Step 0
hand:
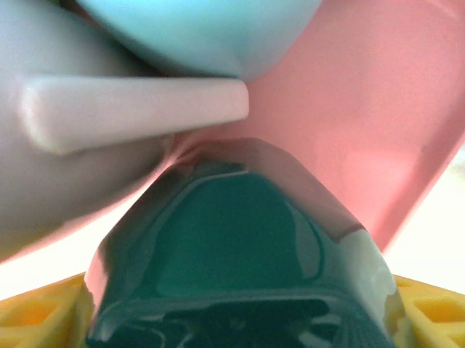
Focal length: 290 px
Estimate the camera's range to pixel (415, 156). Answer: Roughly 142 millimetres from the viewpoint.
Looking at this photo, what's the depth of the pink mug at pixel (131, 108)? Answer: Looks like 63 millimetres.
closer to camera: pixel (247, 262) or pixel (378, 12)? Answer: That would be pixel (247, 262).
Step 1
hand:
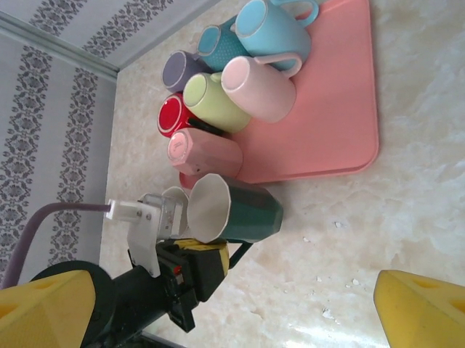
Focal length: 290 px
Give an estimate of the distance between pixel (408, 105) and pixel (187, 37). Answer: I get 521 millimetres.
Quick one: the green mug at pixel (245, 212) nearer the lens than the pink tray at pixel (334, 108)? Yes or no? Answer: yes
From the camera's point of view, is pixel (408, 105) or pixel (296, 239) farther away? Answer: That would be pixel (296, 239).
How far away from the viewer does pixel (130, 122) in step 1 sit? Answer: I'd say 788 millimetres.
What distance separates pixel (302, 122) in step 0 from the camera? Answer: That's 139 millimetres.
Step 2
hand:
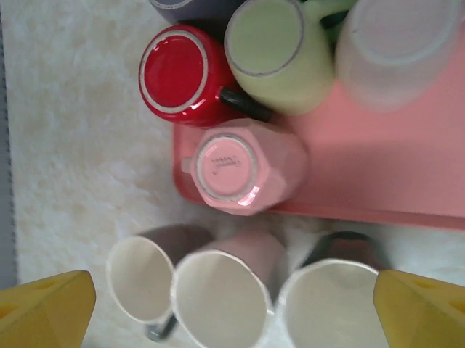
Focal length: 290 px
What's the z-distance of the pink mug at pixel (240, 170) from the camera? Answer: I'd say 199 millimetres.
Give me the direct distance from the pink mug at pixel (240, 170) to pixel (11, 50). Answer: It comes to 502 millimetres.
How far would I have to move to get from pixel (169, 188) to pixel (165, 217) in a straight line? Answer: Straight line: 40 millimetres.
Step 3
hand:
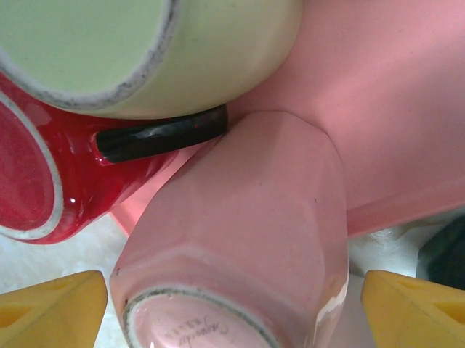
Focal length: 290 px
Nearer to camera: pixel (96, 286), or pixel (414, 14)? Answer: The closer one is pixel (96, 286).
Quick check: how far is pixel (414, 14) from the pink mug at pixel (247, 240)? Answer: roughly 125 millimetres
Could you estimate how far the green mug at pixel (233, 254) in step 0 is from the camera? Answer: It's about 60 millimetres away.
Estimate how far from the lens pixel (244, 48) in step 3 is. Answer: Roughly 75 millimetres from the viewpoint.
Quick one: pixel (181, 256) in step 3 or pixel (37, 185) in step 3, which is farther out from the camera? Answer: Pixel (37, 185) in step 3 is further away.
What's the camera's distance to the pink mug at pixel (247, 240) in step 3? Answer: About 71 millimetres.
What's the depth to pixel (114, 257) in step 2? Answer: Estimated at 272 millimetres.
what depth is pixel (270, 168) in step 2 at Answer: The camera is 195 millimetres from pixel (270, 168) in step 2.
